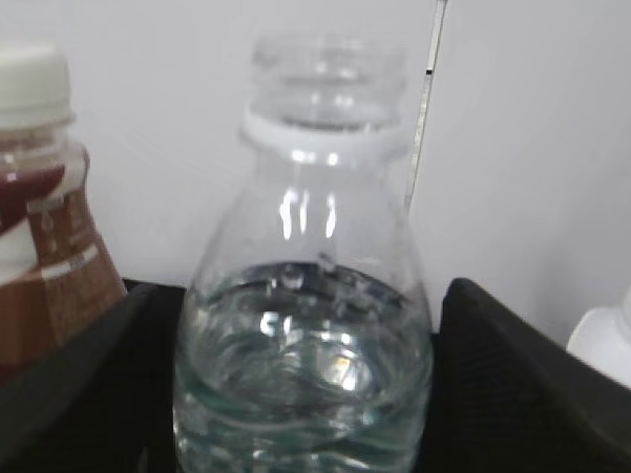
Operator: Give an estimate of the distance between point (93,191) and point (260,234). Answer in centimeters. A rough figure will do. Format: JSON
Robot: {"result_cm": 10}
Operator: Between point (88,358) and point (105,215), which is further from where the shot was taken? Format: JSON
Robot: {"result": "point (105,215)"}
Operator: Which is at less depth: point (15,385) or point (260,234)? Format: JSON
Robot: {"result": "point (15,385)"}
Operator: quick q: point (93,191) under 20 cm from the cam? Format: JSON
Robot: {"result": false}
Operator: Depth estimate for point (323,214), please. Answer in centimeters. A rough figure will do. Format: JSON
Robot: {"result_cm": 29}
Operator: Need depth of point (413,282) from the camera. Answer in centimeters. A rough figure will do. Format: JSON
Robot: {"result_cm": 30}
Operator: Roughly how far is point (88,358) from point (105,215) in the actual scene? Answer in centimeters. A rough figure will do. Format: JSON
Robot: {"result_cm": 25}
